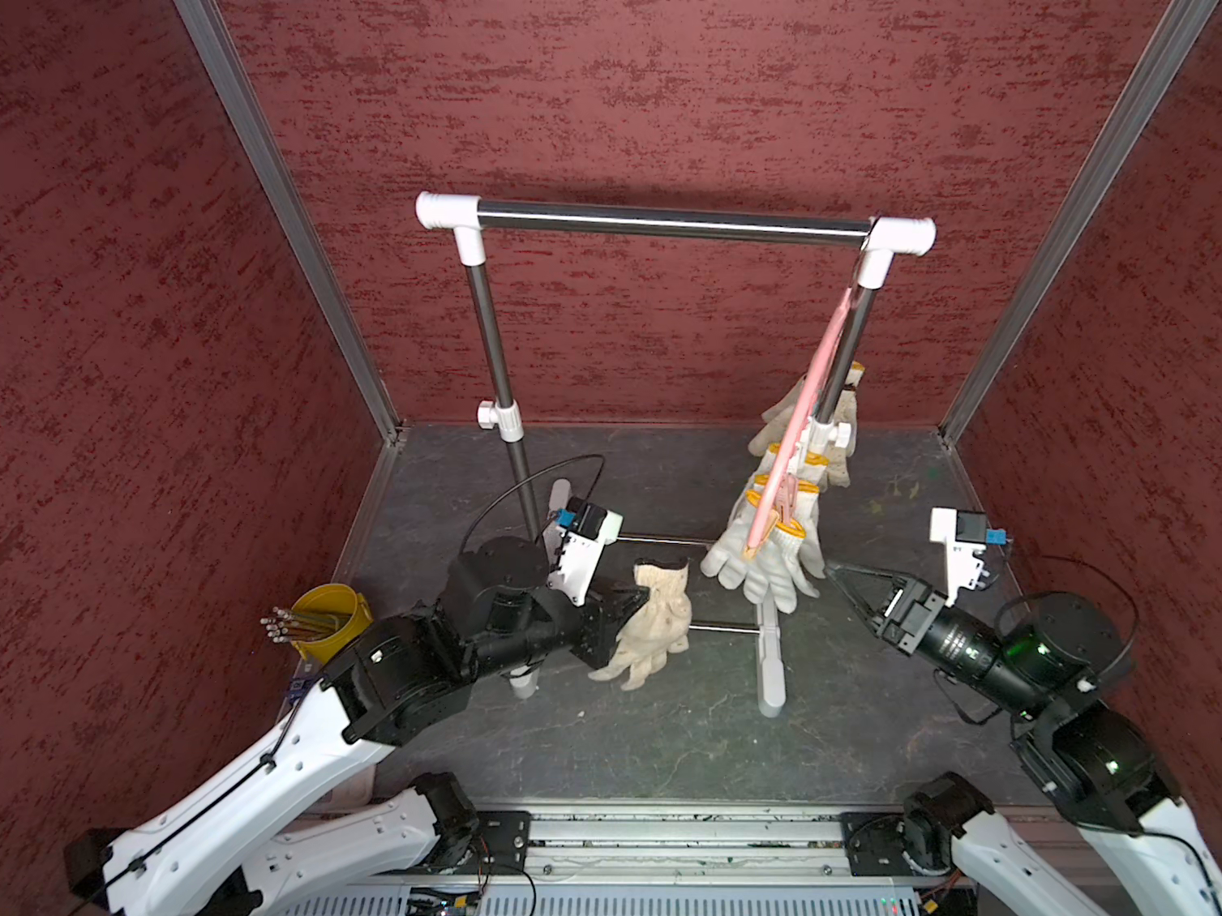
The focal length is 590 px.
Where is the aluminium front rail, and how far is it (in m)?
(655, 845), 0.766 m
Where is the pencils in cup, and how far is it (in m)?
(282, 626), 0.754 m
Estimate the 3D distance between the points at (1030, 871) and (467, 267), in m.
0.805
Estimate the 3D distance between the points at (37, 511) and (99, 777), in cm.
28.4
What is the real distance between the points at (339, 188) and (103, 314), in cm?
40.4
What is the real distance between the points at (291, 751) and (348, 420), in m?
0.823
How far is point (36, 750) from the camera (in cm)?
54.3
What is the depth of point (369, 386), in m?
1.156
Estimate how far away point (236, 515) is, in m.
0.801
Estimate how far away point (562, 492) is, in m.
1.075
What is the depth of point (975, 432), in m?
1.198
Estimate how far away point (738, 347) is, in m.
1.103
